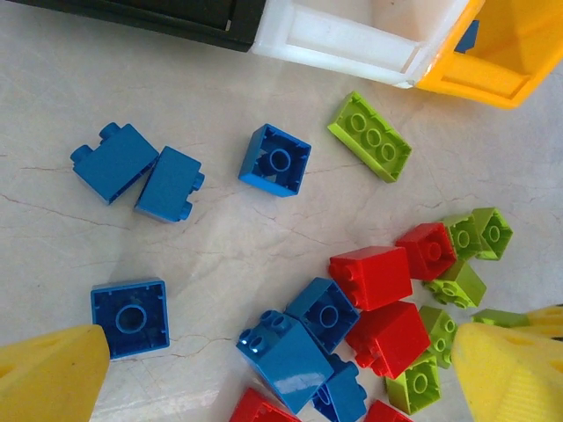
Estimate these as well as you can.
Of point (454, 209) and point (398, 71), the one nearer the lens is point (398, 71).
The z-distance from the camera to the legos seen at (280, 161) is 201 mm.
The z-distance from the camera to point (122, 156) is 152 mm.
Looking through the camera, point (467, 208) is about 300 mm away.
The image puts point (496, 125) at a depth of 327 mm.
Comparing how far point (126, 178) and point (337, 259) are from the camera, the nearer is point (126, 178).
